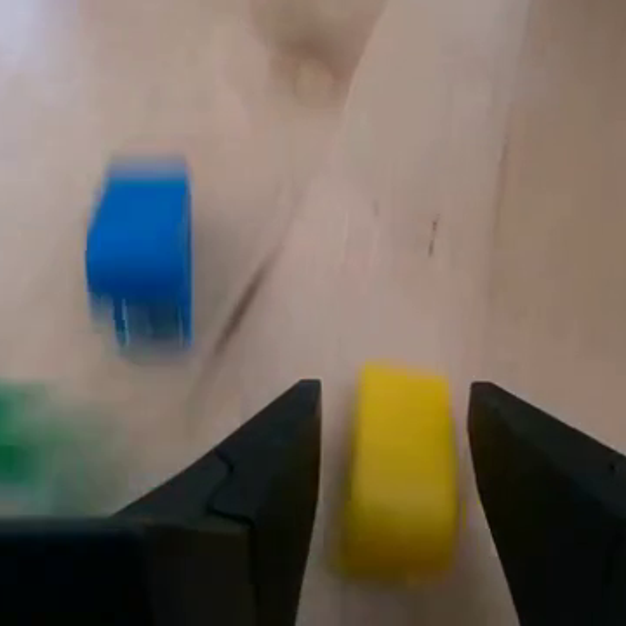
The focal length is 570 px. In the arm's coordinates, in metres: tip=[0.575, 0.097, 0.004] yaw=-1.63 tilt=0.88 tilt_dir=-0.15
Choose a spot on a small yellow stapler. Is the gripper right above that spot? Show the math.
Small yellow stapler: pixel (400, 468)
Where the gripper would land: (402, 409)
Offset right in the image ≈ -0.003 m
Offset up in the image ≈ -0.014 m
Image right, in the arm's axes = (cos(yaw), sin(yaw)) = (cos(-1.63), sin(-1.63)) = (-0.059, -0.998)
Image up, in the arm's axes = (-sin(yaw), cos(yaw)) = (0.998, -0.059)
Move = offset right * image right + offset up * image up = -0.003 * (-0.059, -0.998) + (-0.014) * (0.998, -0.059) = (-0.014, 0.004) m
New position = tip + move = (0.575, 0.097) + (-0.014, 0.004) = (0.561, 0.101) m
Length of the move = sqrt((-0.014)^2 + 0.004^2) = 0.015 m
Lined up (within 0.02 m)? 0.015 < 0.02, so yes
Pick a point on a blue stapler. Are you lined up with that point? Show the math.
Blue stapler: pixel (139, 253)
Where the gripper would land: (402, 409)
Offset right in the image ≈ -0.053 m
Offset up in the image ≈ 0.026 m
Image right, in the arm's axes = (cos(yaw), sin(yaw)) = (cos(-1.63), sin(-1.63)) = (-0.059, -0.998)
Image up, in the arm's axes = (-sin(yaw), cos(yaw)) = (0.998, -0.059)
Move = offset right * image right + offset up * image up = -0.053 * (-0.059, -0.998) + 0.026 * (0.998, -0.059) = (0.029, 0.051) m
New position = tip + move = (0.575, 0.097) + (0.029, 0.051) = (0.604, 0.148) m
Length of the move = sqrt(0.029^2 + 0.051^2) = 0.059 m
Lined up (within 0.02 m)? 0.059 >= 0.02, so no
